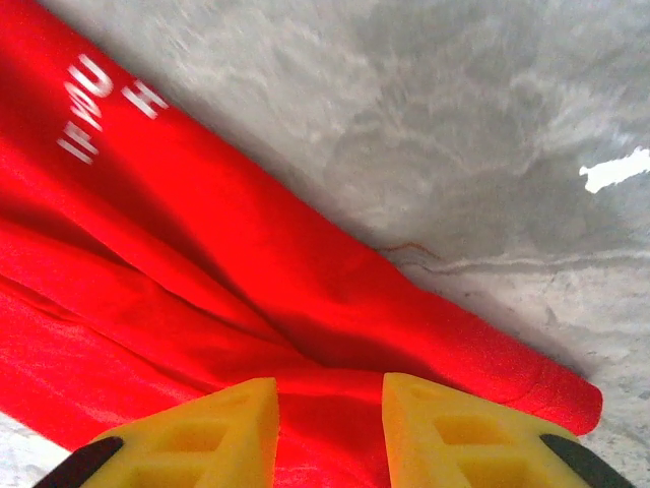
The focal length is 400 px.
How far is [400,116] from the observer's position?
0.09 m

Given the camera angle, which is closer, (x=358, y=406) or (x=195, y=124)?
(x=195, y=124)

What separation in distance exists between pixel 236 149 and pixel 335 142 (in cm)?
2.8

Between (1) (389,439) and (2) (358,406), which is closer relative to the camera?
(1) (389,439)

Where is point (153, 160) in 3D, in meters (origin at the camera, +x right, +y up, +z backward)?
(-0.048, 0.023, -0.109)

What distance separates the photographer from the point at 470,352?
10.7cm

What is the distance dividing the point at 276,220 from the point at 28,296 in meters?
0.12

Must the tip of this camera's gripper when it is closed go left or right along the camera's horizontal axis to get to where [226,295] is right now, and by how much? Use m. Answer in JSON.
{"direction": "left", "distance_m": 0.032}

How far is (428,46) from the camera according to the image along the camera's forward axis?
83mm

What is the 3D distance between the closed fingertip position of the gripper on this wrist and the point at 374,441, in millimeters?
53

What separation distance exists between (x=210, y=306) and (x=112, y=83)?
0.07 m

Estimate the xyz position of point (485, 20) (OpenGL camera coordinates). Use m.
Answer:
(0.032, 0.045, -0.078)

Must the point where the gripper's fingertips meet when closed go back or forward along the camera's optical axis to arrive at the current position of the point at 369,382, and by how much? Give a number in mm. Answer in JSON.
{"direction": "forward", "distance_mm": 28}

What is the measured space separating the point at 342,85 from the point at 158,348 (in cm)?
10.2

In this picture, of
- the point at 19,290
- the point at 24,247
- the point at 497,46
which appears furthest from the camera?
the point at 19,290

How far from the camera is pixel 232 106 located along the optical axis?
0.10 meters

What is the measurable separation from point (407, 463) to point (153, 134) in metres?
0.10

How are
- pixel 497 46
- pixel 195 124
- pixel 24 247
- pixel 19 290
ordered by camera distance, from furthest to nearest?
pixel 19 290
pixel 24 247
pixel 195 124
pixel 497 46

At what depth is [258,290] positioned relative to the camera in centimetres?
11.9

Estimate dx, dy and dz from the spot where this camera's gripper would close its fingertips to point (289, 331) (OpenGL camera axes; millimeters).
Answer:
(-13, 8, -31)

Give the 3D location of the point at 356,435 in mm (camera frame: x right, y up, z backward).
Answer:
(10, -64, -133)

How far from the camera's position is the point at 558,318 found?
0.11m

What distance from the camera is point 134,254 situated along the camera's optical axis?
0.12 m

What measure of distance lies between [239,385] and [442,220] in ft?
0.21

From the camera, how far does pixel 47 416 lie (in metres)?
0.21

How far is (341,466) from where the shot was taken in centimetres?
13.9

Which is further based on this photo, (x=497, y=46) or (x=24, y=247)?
(x=24, y=247)
